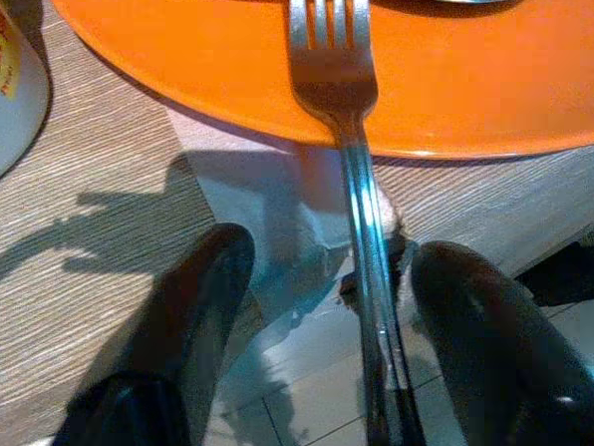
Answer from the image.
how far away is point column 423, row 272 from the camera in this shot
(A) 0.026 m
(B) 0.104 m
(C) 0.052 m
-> B
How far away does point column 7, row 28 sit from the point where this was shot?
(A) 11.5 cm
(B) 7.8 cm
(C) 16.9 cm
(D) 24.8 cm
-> A
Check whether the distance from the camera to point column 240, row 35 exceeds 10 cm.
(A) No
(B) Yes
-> B
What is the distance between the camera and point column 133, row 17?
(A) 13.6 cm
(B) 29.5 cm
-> A
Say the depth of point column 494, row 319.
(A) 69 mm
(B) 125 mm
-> A
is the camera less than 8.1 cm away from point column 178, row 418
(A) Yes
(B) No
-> A
